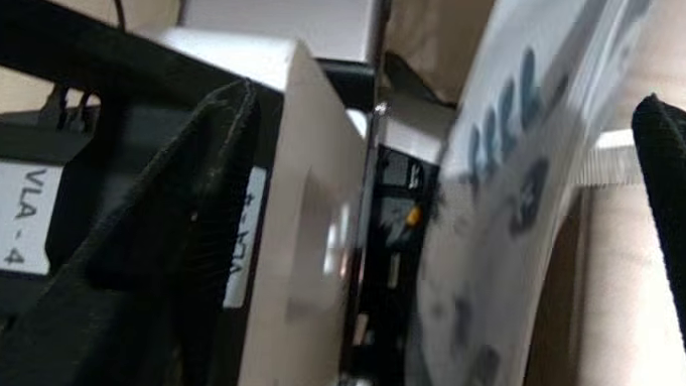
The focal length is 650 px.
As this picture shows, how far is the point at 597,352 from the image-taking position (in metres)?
0.309

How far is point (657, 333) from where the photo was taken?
0.294 metres

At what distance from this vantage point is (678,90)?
0.992 feet

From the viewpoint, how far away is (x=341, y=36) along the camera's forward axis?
1.440 feet

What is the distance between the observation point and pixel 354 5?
44.1 centimetres

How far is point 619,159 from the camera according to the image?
299 millimetres

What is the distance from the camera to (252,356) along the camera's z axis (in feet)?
0.667

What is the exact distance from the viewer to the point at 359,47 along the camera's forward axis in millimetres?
437

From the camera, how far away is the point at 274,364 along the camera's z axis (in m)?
0.234
